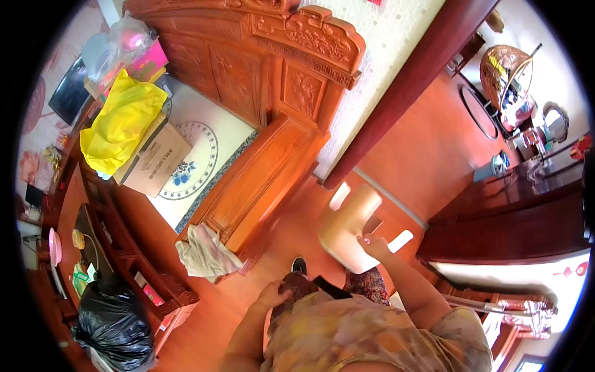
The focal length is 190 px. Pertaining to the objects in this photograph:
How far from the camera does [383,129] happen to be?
0.531 metres

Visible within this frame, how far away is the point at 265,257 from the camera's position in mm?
1184

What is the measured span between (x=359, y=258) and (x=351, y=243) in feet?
0.223

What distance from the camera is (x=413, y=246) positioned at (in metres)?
1.289

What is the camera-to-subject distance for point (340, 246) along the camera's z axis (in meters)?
0.560

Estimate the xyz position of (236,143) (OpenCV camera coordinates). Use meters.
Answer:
(-0.440, -0.311, 1.092)

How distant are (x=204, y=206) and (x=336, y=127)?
0.547m

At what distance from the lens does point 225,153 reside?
1224 mm

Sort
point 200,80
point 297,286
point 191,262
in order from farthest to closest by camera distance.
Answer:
1. point 200,80
2. point 297,286
3. point 191,262

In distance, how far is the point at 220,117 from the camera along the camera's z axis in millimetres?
1032

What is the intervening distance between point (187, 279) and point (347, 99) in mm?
1345

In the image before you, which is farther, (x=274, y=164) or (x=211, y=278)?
(x=274, y=164)

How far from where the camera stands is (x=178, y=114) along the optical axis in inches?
42.83

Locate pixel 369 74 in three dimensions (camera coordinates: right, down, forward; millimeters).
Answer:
(159, -306, 404)

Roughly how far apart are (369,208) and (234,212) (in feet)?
1.286

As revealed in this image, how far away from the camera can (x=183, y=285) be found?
97.7 cm

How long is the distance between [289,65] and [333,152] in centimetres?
49.1

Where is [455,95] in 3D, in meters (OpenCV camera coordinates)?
(2.102, -1.383, 1.817)

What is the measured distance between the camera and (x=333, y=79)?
15.22 inches

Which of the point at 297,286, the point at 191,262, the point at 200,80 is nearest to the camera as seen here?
the point at 191,262

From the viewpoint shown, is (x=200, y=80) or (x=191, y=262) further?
(x=200, y=80)

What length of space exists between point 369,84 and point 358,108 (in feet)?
0.352
